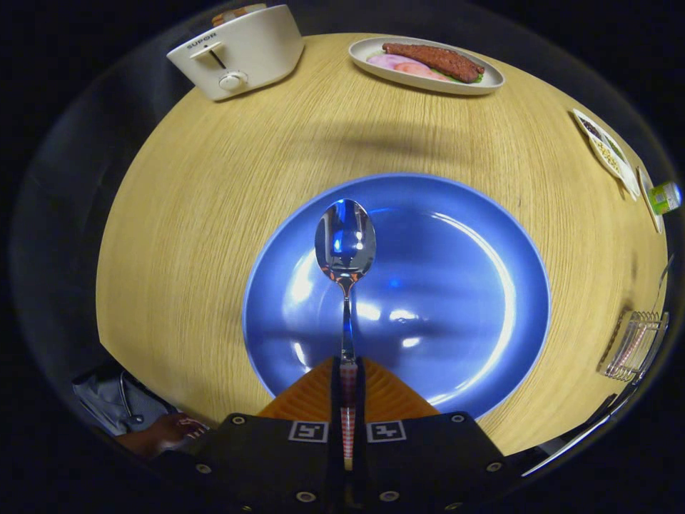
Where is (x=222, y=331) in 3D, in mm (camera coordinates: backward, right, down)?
(-180, -108, 75)

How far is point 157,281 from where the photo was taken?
0.197 meters

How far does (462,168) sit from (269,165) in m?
0.168

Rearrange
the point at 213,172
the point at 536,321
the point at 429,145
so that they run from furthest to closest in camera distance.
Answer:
the point at 213,172 > the point at 429,145 > the point at 536,321

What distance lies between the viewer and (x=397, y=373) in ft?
0.484

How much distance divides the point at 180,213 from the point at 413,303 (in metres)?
0.243

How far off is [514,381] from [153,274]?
35.8 centimetres

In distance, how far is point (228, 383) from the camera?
17.6 cm

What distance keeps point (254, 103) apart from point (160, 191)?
16.8 centimetres

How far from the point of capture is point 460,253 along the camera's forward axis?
14.8 centimetres

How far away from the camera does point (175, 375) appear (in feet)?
0.613

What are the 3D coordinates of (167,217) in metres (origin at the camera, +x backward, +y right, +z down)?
(-0.204, -0.195, -0.053)

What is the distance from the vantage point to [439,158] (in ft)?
0.555

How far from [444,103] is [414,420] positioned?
11.37 inches

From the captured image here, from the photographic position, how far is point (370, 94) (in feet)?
0.615

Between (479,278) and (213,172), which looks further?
(213,172)

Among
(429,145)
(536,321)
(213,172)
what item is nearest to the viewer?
(536,321)

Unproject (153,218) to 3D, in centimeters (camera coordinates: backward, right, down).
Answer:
(-20.8, -22.8, -5.7)

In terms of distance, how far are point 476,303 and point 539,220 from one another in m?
0.111

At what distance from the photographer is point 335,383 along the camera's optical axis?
0.334 feet

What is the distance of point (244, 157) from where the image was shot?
0.195 metres

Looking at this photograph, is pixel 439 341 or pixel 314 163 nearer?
pixel 439 341

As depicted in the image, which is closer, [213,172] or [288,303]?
[288,303]
